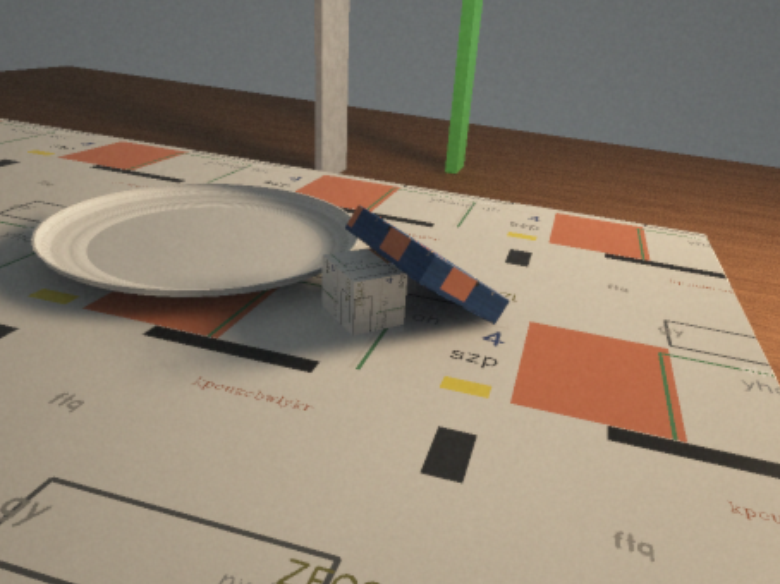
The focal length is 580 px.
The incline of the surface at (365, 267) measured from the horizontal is 0°.
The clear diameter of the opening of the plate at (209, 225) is 0.215 metres.
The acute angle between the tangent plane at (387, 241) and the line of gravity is 33°.
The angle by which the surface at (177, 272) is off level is 0°.
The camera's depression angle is 26°.
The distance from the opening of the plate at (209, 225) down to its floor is 0.013 metres.
